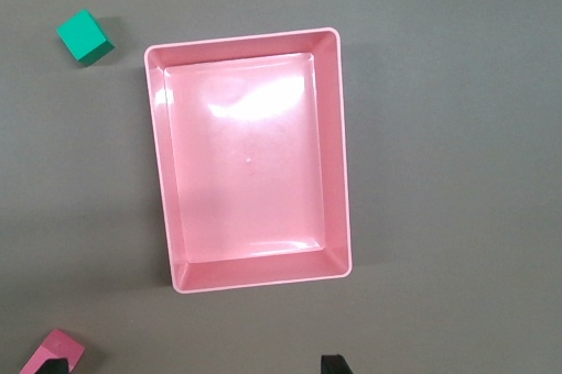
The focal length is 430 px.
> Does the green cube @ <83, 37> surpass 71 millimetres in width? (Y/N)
N
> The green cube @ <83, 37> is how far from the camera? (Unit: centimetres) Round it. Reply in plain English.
Measured from the camera, the green cube @ <83, 37> is 56 centimetres away.
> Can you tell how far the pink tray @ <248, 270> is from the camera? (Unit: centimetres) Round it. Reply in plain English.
In camera coordinates, the pink tray @ <248, 270> has a depth of 62 centimetres.
